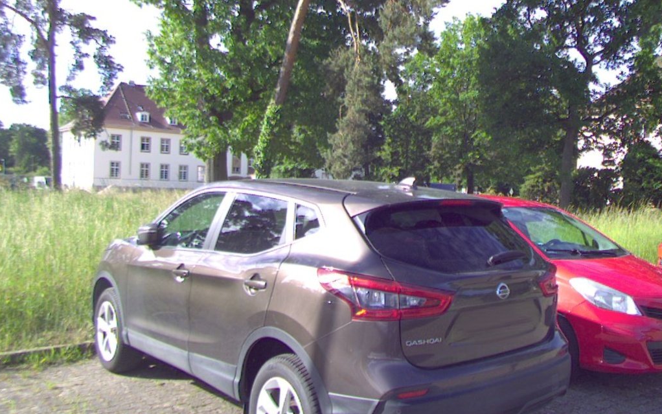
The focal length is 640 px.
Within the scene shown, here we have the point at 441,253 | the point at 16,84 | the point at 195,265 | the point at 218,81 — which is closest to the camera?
the point at 441,253

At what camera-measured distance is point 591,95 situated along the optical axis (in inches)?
1429

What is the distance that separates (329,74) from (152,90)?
968 cm

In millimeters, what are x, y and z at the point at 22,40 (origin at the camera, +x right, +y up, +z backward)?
(-19540, 10225, -42519)

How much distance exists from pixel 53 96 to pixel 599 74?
34.5 meters

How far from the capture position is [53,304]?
6.45 meters

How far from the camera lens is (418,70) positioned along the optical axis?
180 ft

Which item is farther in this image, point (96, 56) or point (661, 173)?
point (661, 173)

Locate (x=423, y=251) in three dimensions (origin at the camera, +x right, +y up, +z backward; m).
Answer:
(0.49, -0.22, -3.31)

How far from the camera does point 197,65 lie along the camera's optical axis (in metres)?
30.4

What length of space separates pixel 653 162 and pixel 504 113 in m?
29.8

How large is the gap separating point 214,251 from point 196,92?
2753cm

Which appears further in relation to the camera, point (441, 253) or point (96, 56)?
point (96, 56)

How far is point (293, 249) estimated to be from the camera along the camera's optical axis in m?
3.51

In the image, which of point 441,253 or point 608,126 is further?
point 608,126

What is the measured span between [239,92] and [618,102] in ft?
60.1

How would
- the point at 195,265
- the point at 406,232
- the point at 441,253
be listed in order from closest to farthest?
1. the point at 441,253
2. the point at 406,232
3. the point at 195,265

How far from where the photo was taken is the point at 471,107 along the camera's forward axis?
195 feet

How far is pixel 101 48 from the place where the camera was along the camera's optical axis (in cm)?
4289

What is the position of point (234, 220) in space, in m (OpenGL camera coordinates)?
(-0.62, -0.08, -4.25)

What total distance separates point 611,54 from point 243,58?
21573 millimetres

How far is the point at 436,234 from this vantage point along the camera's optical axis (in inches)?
165

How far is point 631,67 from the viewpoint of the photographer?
32.2m
